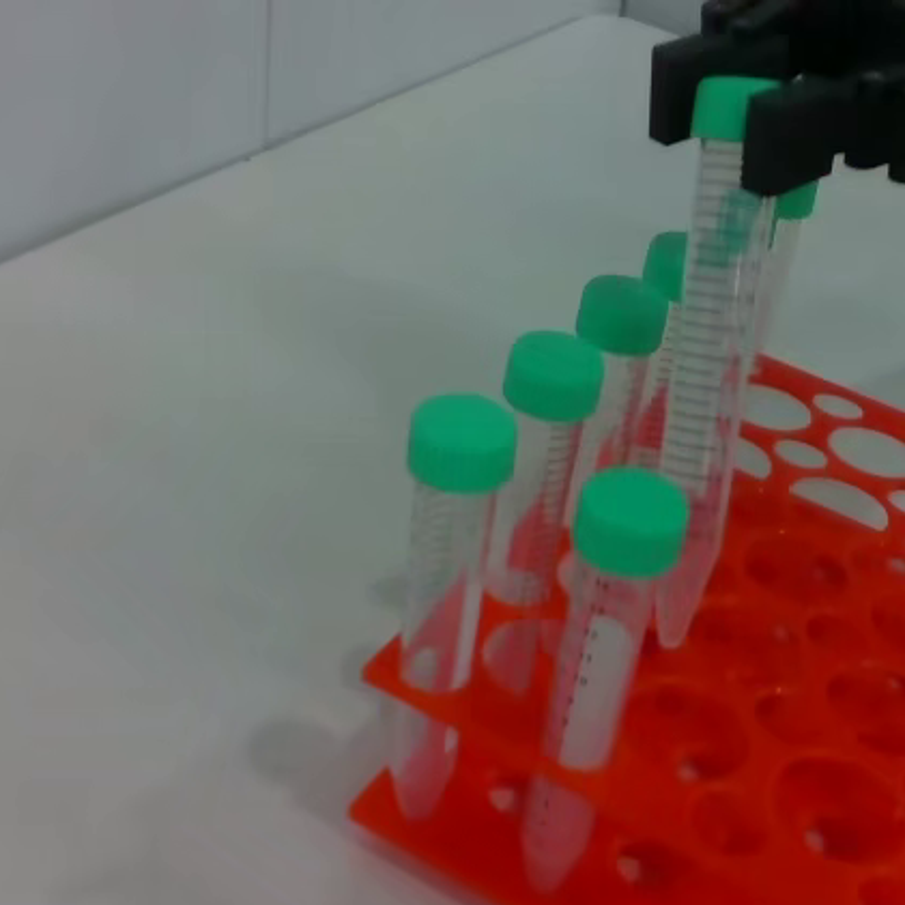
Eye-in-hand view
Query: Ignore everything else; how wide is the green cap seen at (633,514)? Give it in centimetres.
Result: 2.0
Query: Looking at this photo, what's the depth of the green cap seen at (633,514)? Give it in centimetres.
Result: 23.7
